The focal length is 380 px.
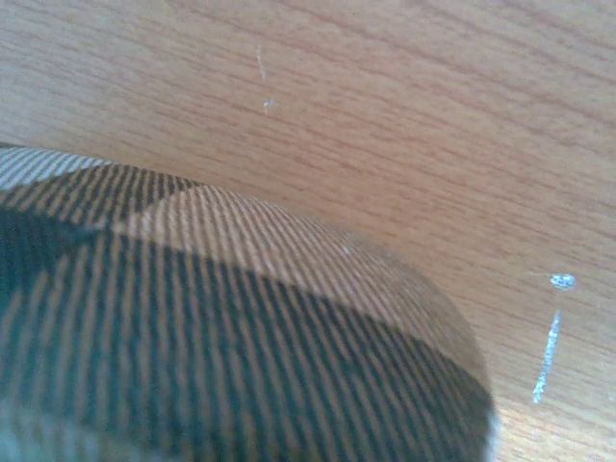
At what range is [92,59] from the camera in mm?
99

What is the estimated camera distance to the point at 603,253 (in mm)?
81

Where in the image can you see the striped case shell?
(241, 337)

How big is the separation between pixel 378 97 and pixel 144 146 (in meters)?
0.062

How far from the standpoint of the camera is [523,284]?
0.283ft

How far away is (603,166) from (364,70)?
0.055 m

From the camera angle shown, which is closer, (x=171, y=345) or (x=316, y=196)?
(x=171, y=345)

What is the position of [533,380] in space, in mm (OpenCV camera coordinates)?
(55, 37, 90)

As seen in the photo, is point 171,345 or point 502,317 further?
point 502,317

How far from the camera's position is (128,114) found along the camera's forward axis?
10.0cm

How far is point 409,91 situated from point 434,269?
0.041m

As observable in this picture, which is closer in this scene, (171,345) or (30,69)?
(171,345)

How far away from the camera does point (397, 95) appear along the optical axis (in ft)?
0.277

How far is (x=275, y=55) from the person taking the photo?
0.291 ft

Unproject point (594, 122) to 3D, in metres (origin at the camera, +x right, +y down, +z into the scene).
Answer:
(0.059, -0.022, 0.077)

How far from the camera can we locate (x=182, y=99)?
0.315 ft

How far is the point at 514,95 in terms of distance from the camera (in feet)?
0.260

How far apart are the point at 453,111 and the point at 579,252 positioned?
4.2 centimetres
